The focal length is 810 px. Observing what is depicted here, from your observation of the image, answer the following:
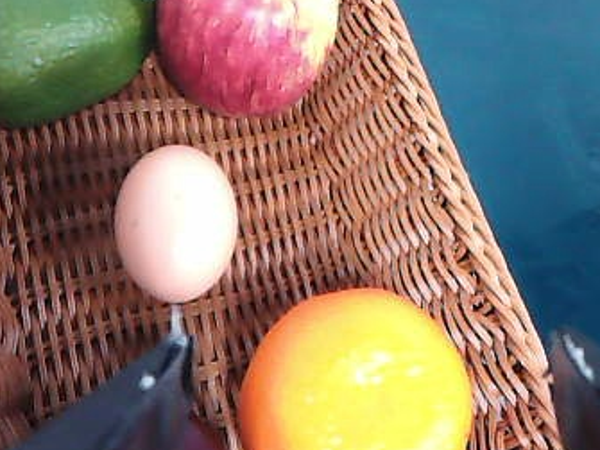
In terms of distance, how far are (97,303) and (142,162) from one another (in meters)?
0.055

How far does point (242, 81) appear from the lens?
310 mm

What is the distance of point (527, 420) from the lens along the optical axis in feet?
0.915

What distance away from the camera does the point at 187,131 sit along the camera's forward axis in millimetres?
348

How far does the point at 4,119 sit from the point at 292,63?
0.107 meters

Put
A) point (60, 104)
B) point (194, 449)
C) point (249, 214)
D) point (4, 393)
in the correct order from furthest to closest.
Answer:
point (249, 214)
point (60, 104)
point (4, 393)
point (194, 449)

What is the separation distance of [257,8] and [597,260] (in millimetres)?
201

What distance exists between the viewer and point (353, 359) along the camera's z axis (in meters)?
0.264

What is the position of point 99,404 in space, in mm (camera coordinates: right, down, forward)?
(-25, 22, 107)

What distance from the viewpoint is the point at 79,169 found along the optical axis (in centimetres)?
33.0

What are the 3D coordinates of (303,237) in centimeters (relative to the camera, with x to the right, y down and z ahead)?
(0.2, 0.5, 34.4)

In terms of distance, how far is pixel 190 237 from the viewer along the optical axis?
288 millimetres

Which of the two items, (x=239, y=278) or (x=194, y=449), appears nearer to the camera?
(x=194, y=449)

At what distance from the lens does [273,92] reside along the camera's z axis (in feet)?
1.042

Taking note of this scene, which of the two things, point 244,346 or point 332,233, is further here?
point 332,233

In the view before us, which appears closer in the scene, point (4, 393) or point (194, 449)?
point (194, 449)

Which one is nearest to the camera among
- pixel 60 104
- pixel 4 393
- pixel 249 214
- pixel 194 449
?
pixel 194 449

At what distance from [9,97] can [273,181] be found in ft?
0.351

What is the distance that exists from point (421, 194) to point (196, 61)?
0.327ft

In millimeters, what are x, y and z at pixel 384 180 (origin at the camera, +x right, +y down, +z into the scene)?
(34, -18, 327)

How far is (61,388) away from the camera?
301 millimetres

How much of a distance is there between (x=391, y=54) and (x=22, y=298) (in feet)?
0.543

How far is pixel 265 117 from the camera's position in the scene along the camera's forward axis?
1.101 ft
